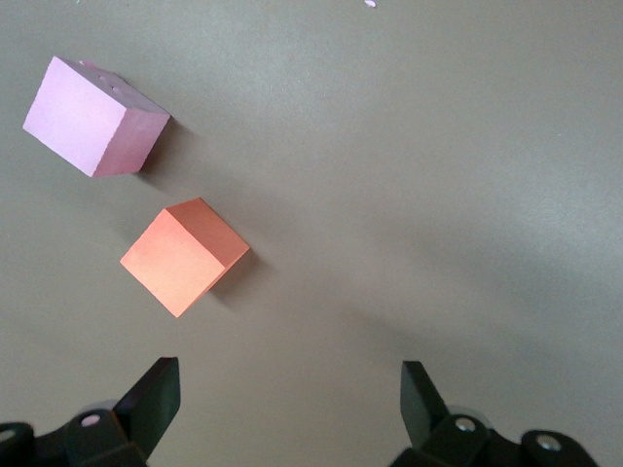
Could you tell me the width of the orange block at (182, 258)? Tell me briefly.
Maybe 0.080 metres.

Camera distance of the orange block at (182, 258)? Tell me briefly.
0.275 metres or so.

